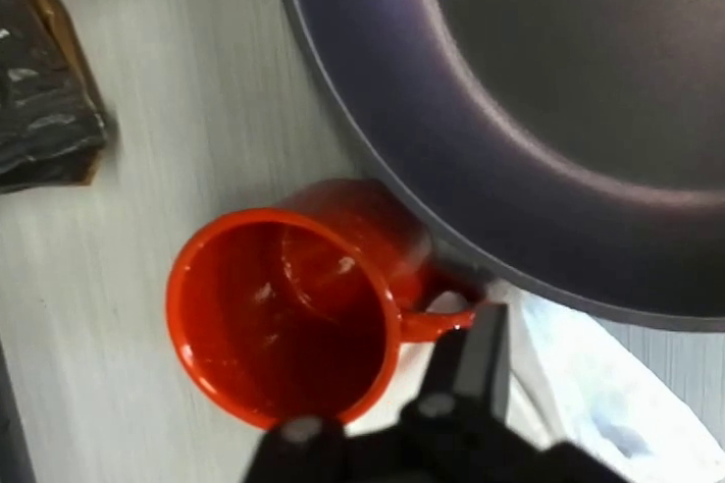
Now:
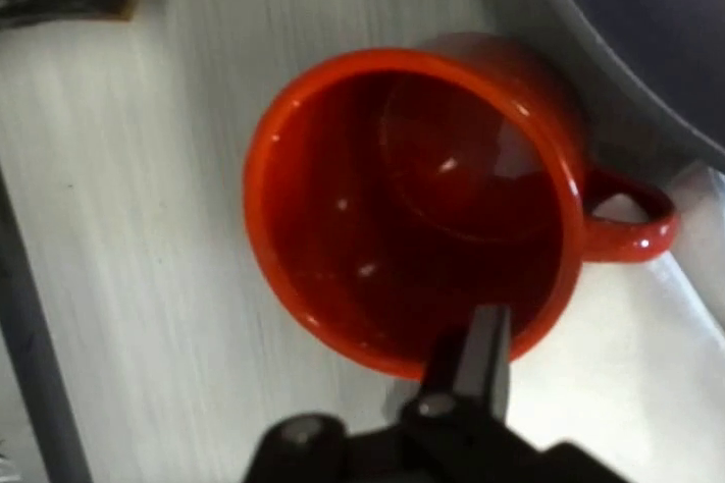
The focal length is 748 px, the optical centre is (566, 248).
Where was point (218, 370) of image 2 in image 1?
[159, 445]
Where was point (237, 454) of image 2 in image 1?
out of view
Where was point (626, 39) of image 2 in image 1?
[430, 191]
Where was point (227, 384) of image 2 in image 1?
[167, 456]
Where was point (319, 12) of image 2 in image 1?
[233, 168]
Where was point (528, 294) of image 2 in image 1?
[376, 369]
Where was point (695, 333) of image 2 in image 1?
hidden
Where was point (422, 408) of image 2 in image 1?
on the gripper
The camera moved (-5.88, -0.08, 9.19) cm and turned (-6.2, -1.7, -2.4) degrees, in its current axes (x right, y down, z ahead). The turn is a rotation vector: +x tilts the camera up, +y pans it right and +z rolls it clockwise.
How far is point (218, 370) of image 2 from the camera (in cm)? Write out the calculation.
In image 1: (159, 445)
Lens distortion: small
Without the rotation = (159, 445) rotated by (6.2, 1.7, 2.4) degrees = (189, 342)
Shift in x = 189 - 218 = -29 px
Pixels from centre = 189 - 566 = -377 px
Depth = (focal length * move right - pixels from centre * move ahead) / shift = (748 * (-5.88) - (-377) * 9.19) / (-29) = (-4398.24 - (-3464.63)) / (-29) = -933.61 / (-29) = 32.2 cm
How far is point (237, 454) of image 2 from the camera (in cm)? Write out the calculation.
In image 1: out of view, so can't triangulate
Depth ~ 34.5 cm
